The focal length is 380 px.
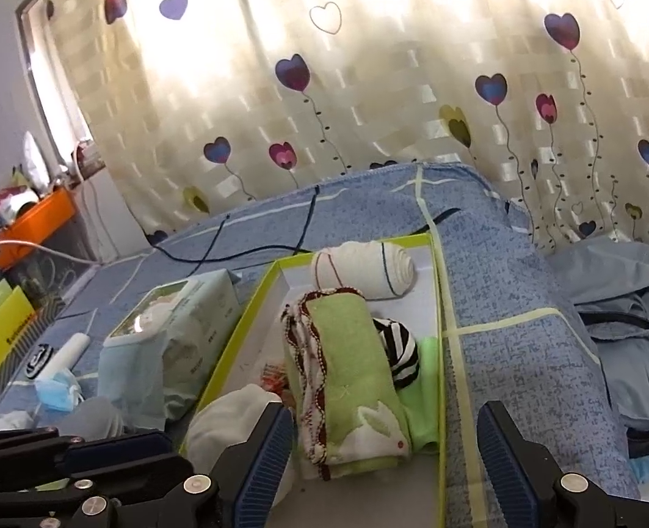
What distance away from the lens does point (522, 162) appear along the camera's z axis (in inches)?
19.75

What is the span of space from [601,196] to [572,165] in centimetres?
9.0

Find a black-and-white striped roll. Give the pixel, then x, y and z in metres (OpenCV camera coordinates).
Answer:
(402,355), at (0.046, 0.054, 0.214)

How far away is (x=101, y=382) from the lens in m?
0.26

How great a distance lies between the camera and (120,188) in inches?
26.05

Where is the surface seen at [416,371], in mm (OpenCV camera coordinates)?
(53, 63, 208)

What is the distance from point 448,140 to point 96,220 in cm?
79.6

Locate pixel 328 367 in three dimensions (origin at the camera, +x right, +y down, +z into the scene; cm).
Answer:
(0.1, 5.4, 19.1)

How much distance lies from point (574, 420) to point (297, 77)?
1.932ft

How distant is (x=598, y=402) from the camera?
0.534ft

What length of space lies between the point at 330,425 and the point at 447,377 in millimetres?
88

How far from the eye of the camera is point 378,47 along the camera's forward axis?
1.602 feet

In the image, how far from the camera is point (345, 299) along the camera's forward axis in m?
0.23

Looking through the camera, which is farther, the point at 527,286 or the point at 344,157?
the point at 344,157

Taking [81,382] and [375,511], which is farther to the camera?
[81,382]

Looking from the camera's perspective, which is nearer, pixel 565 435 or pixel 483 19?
pixel 565 435

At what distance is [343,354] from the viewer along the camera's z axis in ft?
0.66

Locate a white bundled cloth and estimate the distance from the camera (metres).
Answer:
(228, 428), 0.169 metres

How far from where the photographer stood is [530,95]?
1.503ft
